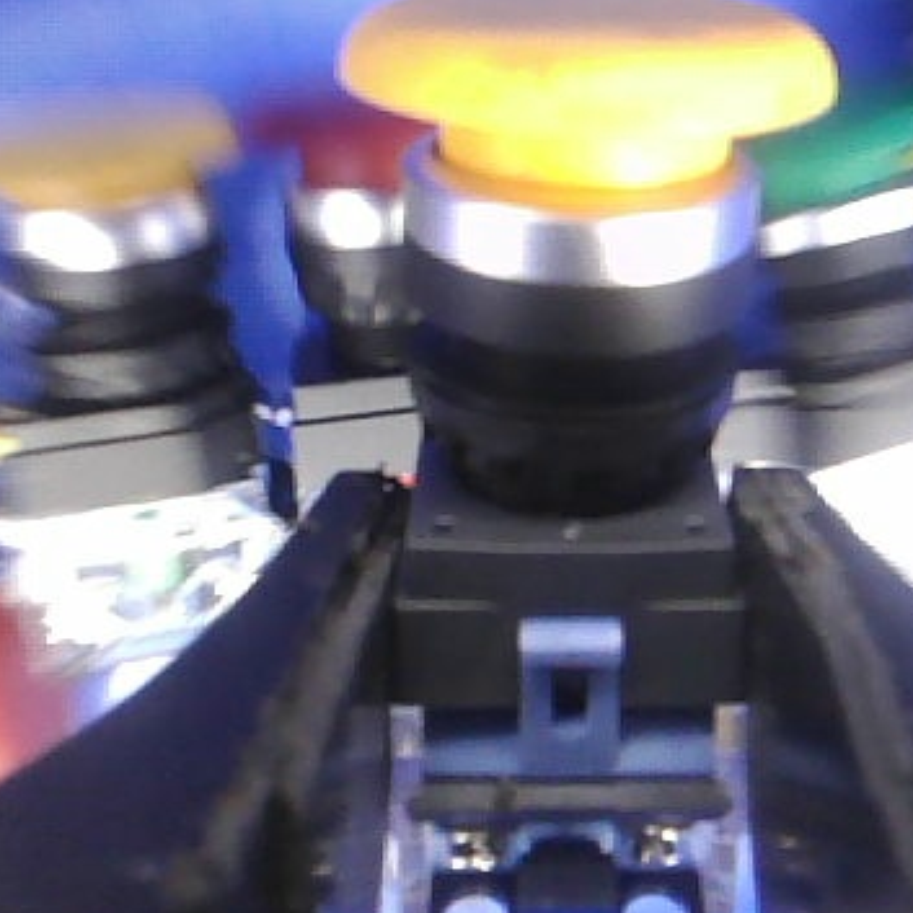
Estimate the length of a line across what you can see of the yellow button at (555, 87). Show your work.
Physical span ≈ 3.9 cm
Edge pixels: (350, 87), (834, 87)
Apparent span = 834 − 350 = 484 px
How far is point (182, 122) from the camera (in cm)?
18.7
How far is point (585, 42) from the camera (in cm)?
9.5
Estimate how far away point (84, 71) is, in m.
0.189
